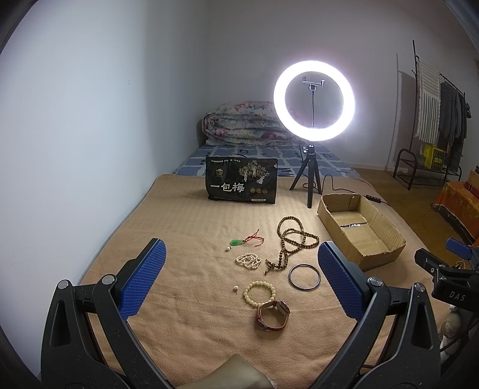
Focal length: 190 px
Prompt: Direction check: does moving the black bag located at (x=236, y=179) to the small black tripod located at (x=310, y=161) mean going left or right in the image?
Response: Right.

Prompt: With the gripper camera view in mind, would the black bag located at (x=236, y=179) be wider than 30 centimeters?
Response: No.

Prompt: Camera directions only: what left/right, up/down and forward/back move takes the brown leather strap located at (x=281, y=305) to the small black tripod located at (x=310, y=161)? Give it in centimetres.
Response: Right by 16.0 centimeters, up by 29.7 centimeters, forward by 30.8 centimeters.

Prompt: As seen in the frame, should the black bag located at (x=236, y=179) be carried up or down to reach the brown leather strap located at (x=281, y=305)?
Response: Down.

